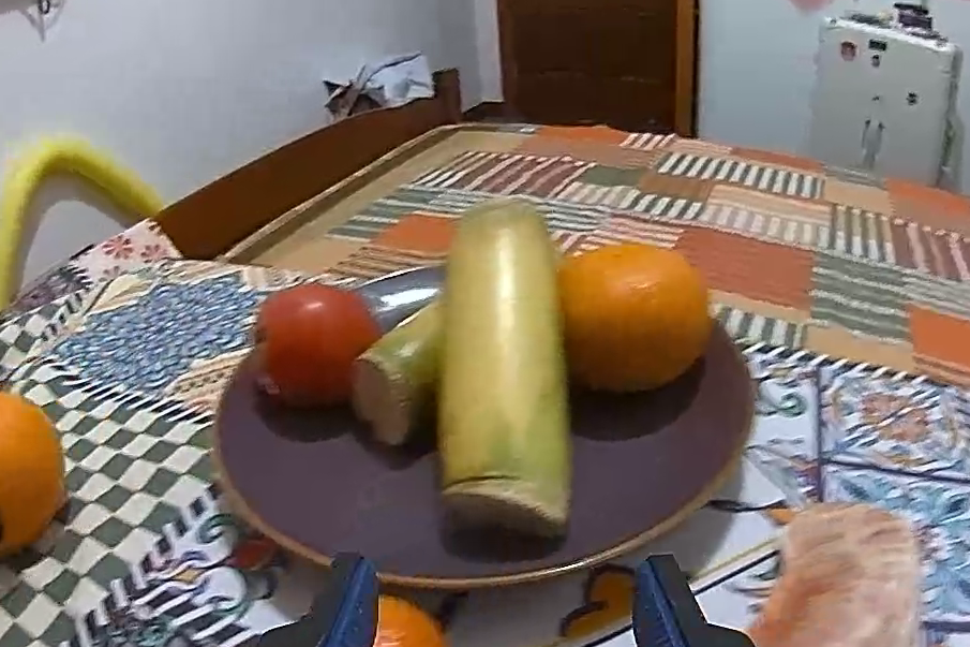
> If a scanner moves across this frame left to right, which of the red fruit at (313, 327) or the small orange at (635, 303) gets scanned earlier? Return JSON.
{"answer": "the red fruit"}
> Tap the small orange at (635, 303) on its side farthest from the red fruit at (313, 327). Does it scoot left or right as the camera sees it? Return JSON.
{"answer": "left"}
